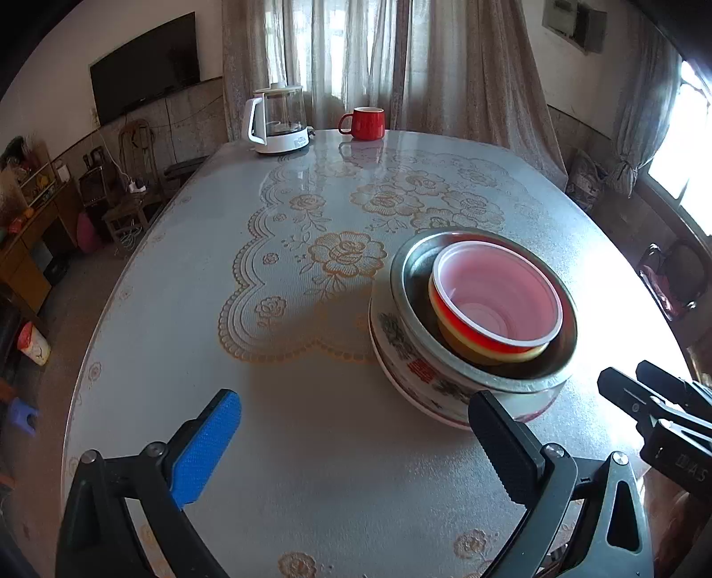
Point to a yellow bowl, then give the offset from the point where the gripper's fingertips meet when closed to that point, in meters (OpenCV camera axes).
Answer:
(488, 354), offset (0.092, -0.005, 0.039)

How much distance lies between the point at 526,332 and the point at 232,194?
19.05 inches

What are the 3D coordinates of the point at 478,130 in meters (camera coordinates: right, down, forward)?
(0.813, -1.172, 1.363)

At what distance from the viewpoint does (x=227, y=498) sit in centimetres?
15.3

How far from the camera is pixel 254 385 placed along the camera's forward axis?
21.5 centimetres

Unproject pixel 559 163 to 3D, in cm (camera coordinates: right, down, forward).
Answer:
(154.9, -110.9, 140.2)

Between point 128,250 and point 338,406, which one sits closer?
point 338,406

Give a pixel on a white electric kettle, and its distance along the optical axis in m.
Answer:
(278, 119), 0.488 m

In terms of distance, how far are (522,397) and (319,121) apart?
1863 millimetres

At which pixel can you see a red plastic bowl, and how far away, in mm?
(496, 295), 231 mm

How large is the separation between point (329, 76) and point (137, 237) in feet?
6.155

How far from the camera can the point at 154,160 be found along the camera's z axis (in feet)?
4.684

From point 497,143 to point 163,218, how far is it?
6.011ft

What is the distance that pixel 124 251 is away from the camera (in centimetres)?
155.6

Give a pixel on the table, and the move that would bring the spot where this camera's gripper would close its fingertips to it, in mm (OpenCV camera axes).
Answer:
[311,466], offset (-31, 79, 45)

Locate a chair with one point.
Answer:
(676, 276)

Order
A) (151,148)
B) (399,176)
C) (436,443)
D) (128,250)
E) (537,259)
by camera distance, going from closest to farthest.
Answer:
(436,443) → (537,259) → (399,176) → (151,148) → (128,250)

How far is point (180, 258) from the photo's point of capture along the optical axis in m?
0.316

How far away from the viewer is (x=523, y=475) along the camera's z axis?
60 millimetres

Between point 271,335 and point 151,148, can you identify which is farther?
point 151,148

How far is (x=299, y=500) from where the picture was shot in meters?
0.158

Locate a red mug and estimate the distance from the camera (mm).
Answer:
[365, 122], 576 mm

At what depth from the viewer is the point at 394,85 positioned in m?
1.294
